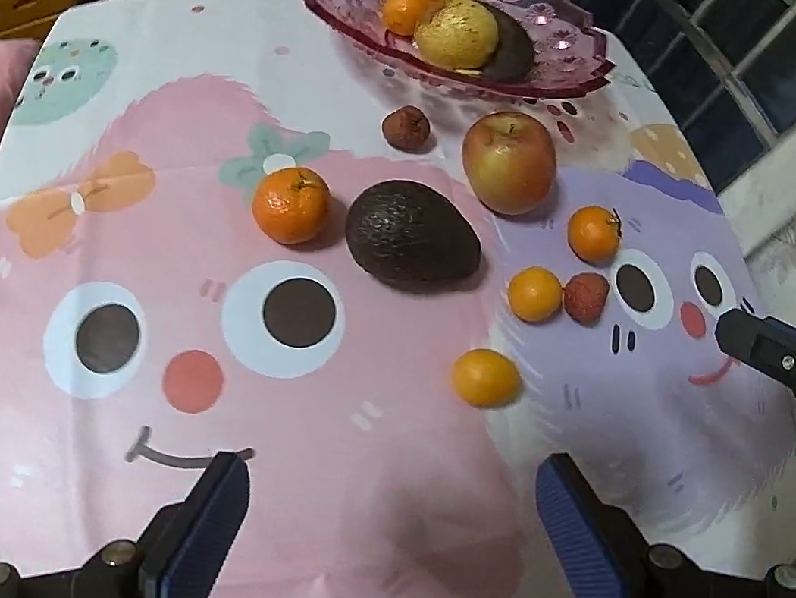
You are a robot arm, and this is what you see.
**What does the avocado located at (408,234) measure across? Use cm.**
7.1cm

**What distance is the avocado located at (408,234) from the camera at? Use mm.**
229mm

